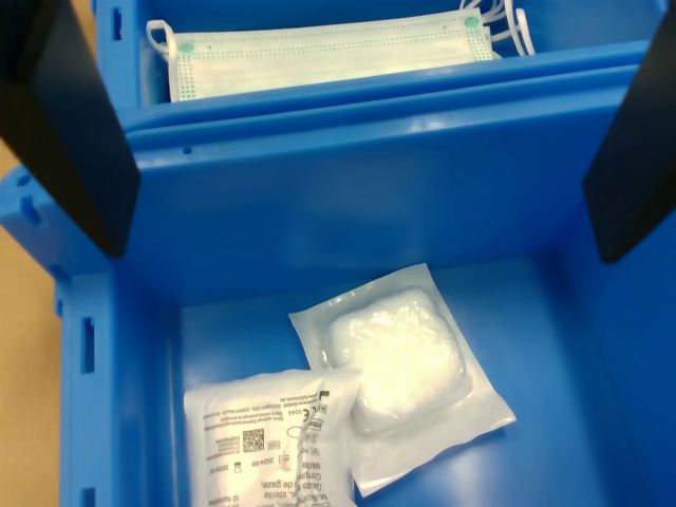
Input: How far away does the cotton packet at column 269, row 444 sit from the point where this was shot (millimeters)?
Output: 239
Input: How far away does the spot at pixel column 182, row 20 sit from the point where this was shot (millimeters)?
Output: 360
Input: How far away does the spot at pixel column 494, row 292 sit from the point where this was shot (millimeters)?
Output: 318
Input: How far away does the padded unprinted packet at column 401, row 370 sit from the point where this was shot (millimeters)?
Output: 272
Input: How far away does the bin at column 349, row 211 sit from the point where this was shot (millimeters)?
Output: 256
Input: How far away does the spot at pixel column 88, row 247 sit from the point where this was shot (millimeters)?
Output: 231
